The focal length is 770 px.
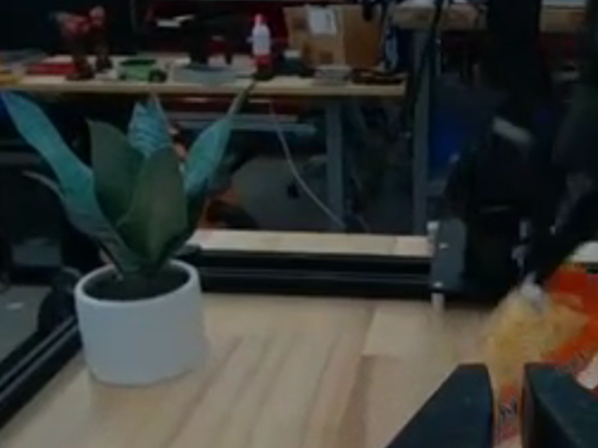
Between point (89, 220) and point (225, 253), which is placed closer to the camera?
point (89, 220)

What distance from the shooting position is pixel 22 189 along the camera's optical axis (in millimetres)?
3093

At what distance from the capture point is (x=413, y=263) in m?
0.83

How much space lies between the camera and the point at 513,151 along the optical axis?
676mm

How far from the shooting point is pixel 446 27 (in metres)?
2.43

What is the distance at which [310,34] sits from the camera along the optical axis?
317.1 cm

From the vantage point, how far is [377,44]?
2.93m

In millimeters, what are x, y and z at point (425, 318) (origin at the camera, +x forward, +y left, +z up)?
(738, -123, -91)

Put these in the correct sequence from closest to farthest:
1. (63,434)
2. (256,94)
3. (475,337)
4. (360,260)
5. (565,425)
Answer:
(565,425)
(63,434)
(475,337)
(360,260)
(256,94)

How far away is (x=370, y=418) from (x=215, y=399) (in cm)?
12.6

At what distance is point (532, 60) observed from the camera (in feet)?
2.09

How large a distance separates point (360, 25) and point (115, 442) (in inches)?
102.27

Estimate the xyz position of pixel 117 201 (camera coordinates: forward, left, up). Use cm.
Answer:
(61.9, 13.2, 1.6)

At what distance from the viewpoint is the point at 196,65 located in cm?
333.9

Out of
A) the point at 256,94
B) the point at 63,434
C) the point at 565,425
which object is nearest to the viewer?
the point at 565,425

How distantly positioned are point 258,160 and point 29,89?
121.1cm

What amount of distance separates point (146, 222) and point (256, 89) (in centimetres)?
233.8

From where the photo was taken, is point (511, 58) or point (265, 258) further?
point (265, 258)

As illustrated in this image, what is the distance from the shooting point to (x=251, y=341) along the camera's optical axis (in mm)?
714

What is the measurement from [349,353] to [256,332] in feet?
0.32

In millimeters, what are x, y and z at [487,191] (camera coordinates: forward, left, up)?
(717, -178, 31)

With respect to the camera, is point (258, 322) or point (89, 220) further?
point (258, 322)

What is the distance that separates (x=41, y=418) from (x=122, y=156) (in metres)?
0.21
